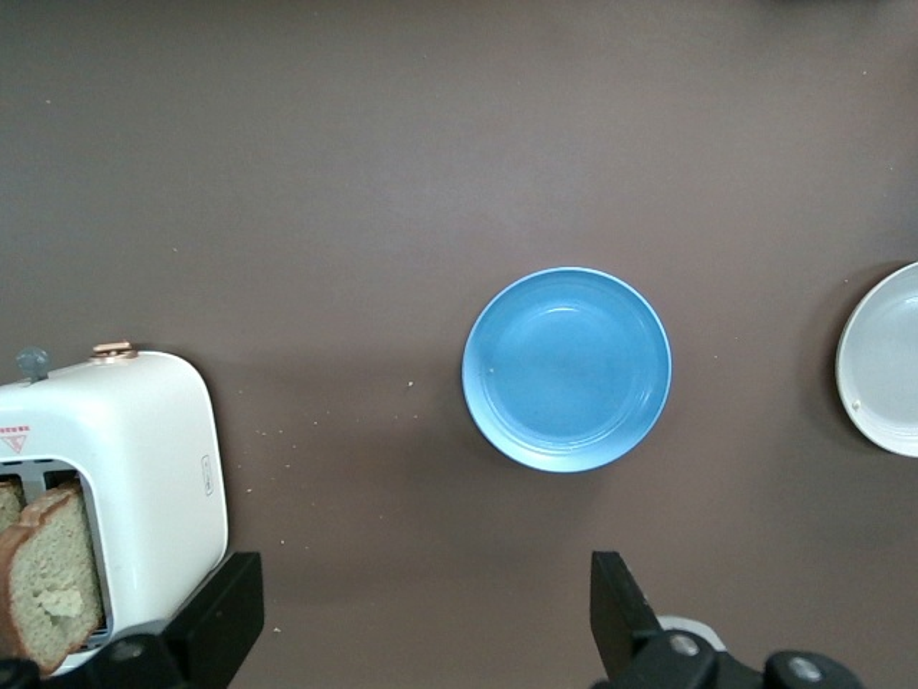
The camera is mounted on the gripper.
Operator: To get the toaster more centred, should the arm rotate the camera a bit left?
A) yes B) no
Robot: A
Operator: Rotating the image by a full turn, which half holds the toaster, left or right?
A) left B) right
Robot: A
